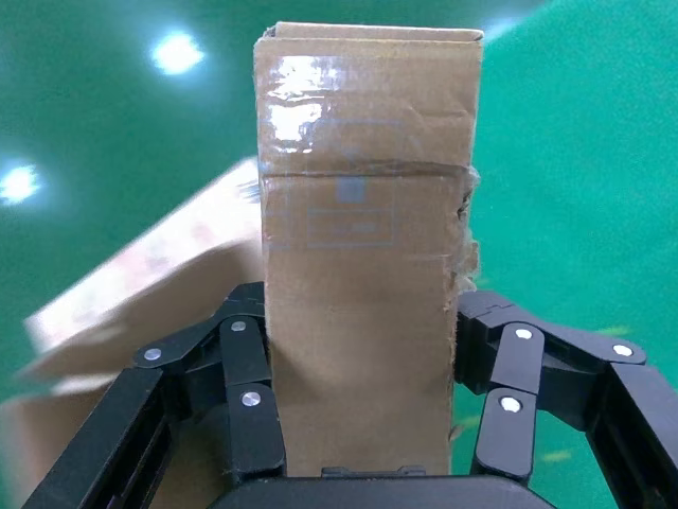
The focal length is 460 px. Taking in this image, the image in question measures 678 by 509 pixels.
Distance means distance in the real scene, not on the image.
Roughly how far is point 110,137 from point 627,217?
67.1cm

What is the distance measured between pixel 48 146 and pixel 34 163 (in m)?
0.034

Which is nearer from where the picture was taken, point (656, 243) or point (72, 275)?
point (656, 243)

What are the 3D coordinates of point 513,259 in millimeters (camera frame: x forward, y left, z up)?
(534, -198, -6)

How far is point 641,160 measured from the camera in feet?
1.709

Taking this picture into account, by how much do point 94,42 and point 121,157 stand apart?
0.614 ft

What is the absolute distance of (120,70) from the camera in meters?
0.657

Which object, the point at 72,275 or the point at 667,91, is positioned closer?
the point at 667,91

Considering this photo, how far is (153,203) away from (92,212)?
0.322 ft

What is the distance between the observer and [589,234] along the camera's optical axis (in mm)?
522

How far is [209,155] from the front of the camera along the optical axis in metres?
0.618

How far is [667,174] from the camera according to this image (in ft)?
1.689

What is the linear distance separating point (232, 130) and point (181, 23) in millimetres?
183

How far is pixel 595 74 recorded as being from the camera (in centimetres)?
53.9

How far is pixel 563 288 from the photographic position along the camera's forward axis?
523 millimetres

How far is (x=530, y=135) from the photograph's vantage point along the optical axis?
21.47 inches

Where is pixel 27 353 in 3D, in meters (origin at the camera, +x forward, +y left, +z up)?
(0.643, 0.454, -0.144)

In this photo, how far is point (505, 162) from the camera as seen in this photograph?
547 millimetres

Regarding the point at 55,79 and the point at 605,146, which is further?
the point at 55,79

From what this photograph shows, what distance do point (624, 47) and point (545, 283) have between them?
0.928ft

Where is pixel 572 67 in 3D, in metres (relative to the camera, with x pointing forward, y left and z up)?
(0.544, -0.269, 0.216)
